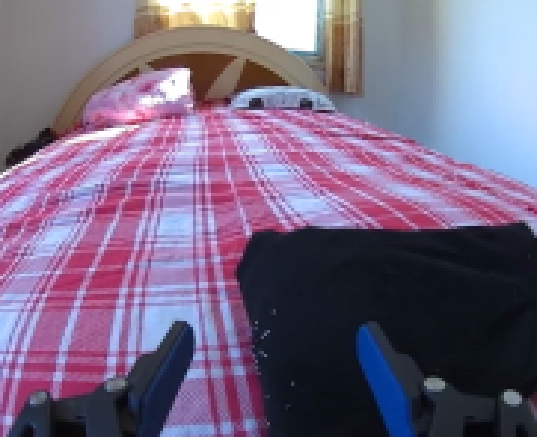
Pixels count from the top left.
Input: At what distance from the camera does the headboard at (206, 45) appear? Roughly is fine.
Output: 156 cm
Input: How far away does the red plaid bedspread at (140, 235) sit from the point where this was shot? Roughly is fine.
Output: 31 cm
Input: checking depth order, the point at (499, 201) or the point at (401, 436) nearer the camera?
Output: the point at (401, 436)
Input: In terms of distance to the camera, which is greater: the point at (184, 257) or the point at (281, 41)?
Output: the point at (281, 41)
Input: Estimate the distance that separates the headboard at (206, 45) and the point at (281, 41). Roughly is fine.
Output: 54 cm
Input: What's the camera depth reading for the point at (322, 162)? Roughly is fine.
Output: 58 cm
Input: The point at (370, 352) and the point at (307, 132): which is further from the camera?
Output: the point at (307, 132)
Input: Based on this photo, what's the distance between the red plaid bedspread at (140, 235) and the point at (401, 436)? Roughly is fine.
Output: 31 cm
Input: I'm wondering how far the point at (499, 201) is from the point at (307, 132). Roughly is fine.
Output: 61 cm
